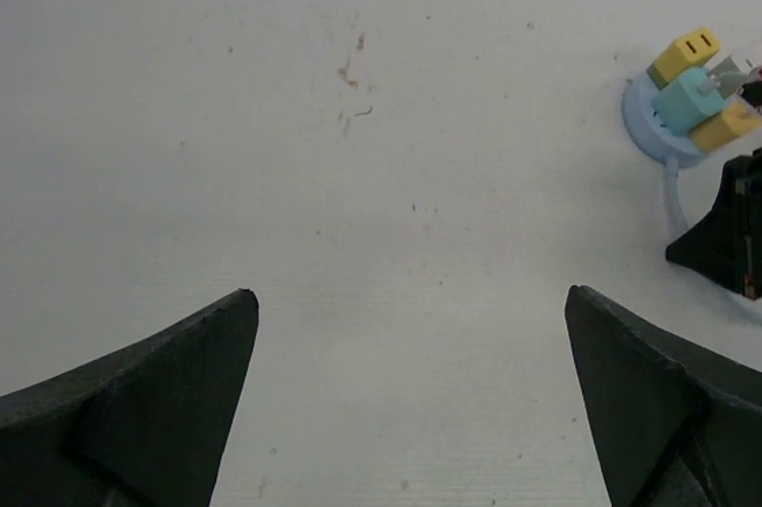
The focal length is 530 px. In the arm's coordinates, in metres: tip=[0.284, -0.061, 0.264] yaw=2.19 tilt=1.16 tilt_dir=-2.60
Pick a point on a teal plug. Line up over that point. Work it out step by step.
Teal plug: pixel (686, 102)
Spot straight below the gripper: (362, 346)
Offset right in the image ~ 0.256 m
Offset up in the image ~ 0.196 m
Image right, in the arm's axes = (cos(yaw), sin(yaw)) = (cos(2.19), sin(2.19)) = (-0.580, 0.814)
Image up, in the arm's axes = (-sin(yaw), cos(yaw)) = (-0.814, -0.580)
Move = offset right * image right + offset up * image up = 0.256 * (-0.580, 0.814) + 0.196 * (-0.814, -0.580) = (-0.308, 0.095) m
Goal = tip + move = (0.284, -0.061) + (-0.308, 0.095) = (-0.024, 0.034) m
Distance to move = sqrt((-0.308)**2 + 0.095**2) = 0.322 m
Already lined up (within 0.02 m)? 0.322 >= 0.02, so no
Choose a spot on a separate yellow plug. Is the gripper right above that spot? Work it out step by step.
Separate yellow plug: pixel (735, 122)
Spot straight below the gripper: (362, 346)
Offset right in the image ~ 0.292 m
Offset up in the image ~ 0.177 m
Image right, in the arm's axes = (cos(yaw), sin(yaw)) = (cos(2.19), sin(2.19)) = (-0.580, 0.814)
Image up, in the arm's axes = (-sin(yaw), cos(yaw)) = (-0.814, -0.580)
Move = offset right * image right + offset up * image up = 0.292 * (-0.580, 0.814) + 0.177 * (-0.814, -0.580) = (-0.313, 0.135) m
Goal = tip + move = (0.284, -0.061) + (-0.313, 0.135) = (-0.029, 0.074) m
Distance to move = sqrt((-0.313)**2 + 0.135**2) = 0.341 m
Lined up (within 0.02 m)? 0.341 >= 0.02, so no
